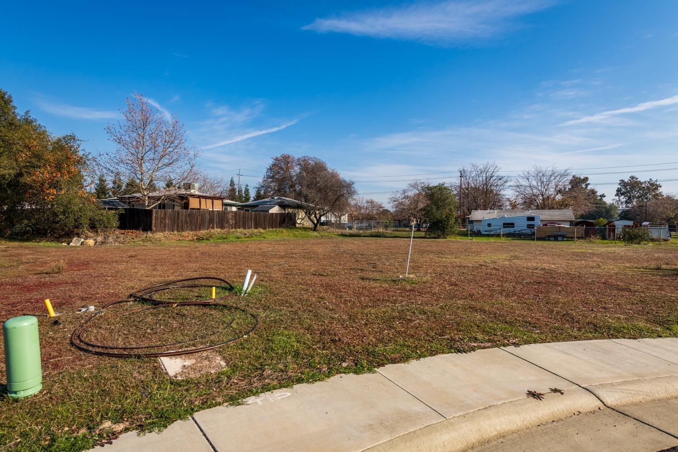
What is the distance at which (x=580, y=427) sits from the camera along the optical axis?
3.07 m

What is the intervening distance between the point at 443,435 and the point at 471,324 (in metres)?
3.10

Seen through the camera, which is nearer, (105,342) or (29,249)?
(105,342)

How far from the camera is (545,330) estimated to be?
5406mm

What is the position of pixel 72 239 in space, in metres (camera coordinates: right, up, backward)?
(-16.21, -0.81, -21.86)

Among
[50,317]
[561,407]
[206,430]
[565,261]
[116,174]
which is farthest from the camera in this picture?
[116,174]

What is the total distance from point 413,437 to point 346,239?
101 ft

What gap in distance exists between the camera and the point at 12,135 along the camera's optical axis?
70.8ft

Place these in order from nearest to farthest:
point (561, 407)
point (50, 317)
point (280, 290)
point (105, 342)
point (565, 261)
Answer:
point (561, 407)
point (105, 342)
point (50, 317)
point (280, 290)
point (565, 261)

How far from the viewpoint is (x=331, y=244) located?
82.4 ft

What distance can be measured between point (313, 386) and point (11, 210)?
26.8 meters

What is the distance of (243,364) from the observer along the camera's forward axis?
3.99 m

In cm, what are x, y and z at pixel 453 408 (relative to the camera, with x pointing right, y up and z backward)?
(99, -158, -311)

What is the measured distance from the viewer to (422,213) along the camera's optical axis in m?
40.4

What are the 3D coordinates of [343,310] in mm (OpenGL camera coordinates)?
(77, -1509, -6430)

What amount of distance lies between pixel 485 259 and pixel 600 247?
53.4ft

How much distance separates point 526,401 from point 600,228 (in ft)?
137

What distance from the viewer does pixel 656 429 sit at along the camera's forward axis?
10.0 feet

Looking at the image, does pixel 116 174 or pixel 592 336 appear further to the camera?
pixel 116 174

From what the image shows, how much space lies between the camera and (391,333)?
5.13 m

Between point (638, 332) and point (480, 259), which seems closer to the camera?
point (638, 332)

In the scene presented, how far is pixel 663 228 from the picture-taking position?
33.4 m

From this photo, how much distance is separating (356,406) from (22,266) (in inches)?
543
